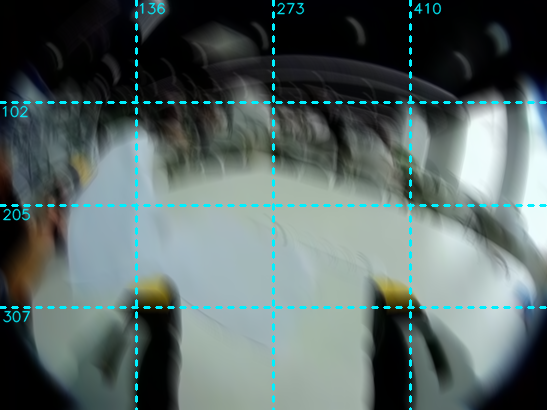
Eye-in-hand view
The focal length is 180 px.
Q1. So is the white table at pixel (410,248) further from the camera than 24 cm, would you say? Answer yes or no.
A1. Yes

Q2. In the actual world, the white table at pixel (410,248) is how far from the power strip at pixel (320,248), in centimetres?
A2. 27.9 cm

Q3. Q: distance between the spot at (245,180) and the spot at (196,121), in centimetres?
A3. 393.1 cm

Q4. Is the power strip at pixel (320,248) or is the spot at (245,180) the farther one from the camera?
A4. The spot at (245,180)

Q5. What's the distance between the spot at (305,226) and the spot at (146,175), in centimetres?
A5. 36.5 cm

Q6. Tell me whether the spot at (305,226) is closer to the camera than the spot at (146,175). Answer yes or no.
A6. No

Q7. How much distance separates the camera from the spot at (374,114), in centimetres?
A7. 453.7 cm

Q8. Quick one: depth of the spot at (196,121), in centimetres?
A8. 364.8 cm

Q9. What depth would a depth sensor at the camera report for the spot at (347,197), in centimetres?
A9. 66.8 cm

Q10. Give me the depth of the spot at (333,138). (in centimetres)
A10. 184.6 cm

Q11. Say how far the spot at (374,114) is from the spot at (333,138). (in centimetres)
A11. 432.7 cm

